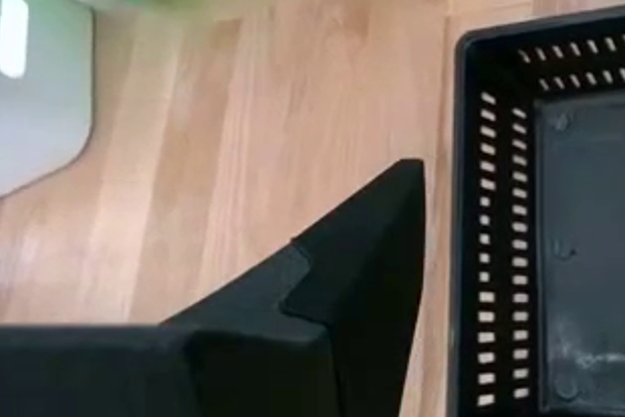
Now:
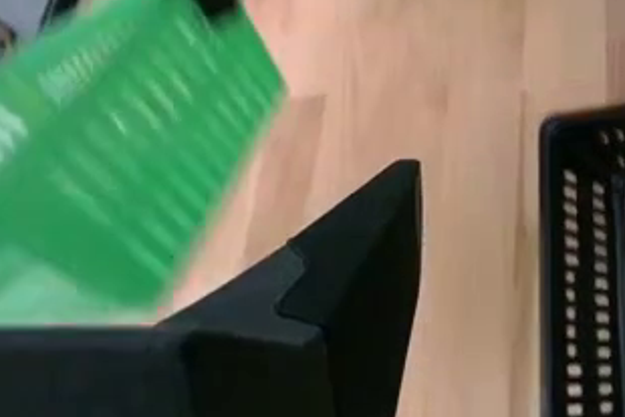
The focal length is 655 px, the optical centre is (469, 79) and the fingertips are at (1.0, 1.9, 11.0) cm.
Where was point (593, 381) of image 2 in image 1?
[508, 312]
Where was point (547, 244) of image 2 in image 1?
[460, 168]
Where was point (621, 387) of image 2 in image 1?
[537, 318]
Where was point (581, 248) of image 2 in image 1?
[498, 173]
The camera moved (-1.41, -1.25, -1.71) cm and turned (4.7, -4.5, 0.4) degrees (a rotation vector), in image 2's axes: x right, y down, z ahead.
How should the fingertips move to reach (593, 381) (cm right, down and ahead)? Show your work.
Same point in image 1: (508, 312)
Lens distortion: small
With the camera's turn undone = (508, 312) rotated by (-4.7, 4.5, -0.4) degrees = (564, 376)
Disparity in x = 564 - 593 = -29 px
Pixels from centre = 564 - 469 = 95 px
Depth = (focal length * move right - pixels from centre * move ahead) / disparity = (655 * (-1.41) - 95 * (-1.71)) / (-29) = (-923.55 - (-162.45)) / (-29) = -761.1 / (-29) = 26.2 cm
Right of the camera = (x - centre x) * depth / focal length = (593 - 469) * 26.2 / 655 = 5.0 cm
Down from the camera = (y - centre y) * depth / focal length = (381 - 79) * 26.2 / 655 = 12.1 cm
From the fingertips = (right, down, depth) - fingertips = (5.0, 12.1, 26.2) - (1.0, 1.9, 11.0) = (4.0, 10.2, 15.2) cm
Between the fingers? no
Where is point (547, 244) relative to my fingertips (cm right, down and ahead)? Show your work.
Same point in image 1: (460, 168)
Lens distortion: small
With the camera's turn undone = (460, 168) rotated by (-4.7, 4.5, -0.4) degrees = (513, 224)
Disparity in x = 513 - 547 = -34 px
Pixels from centre = 513 - 469 = 44 px
Depth = (focal length * move right - pixels from centre * move ahead) / disparity = (655 * (-1.41) - 44 * (-1.71)) / (-34) = (-923.55 - (-75.24)) / (-34) = -848.31 / (-34) = 25.0 cm
Right of the camera = (x - centre x) * depth / focal length = (547 - 469) * 25.0 / 655 = 3.0 cm
Down from the camera = (y - centre y) * depth / focal length = (244 - 79) * 25.0 / 655 = 6.3 cm
From the fingertips = (right, down, depth) - fingertips = (3.0, 6.3, 25.0) - (1.0, 1.9, 11.0) = (2.0, 4.4, 14.0) cm
Between the fingers? no
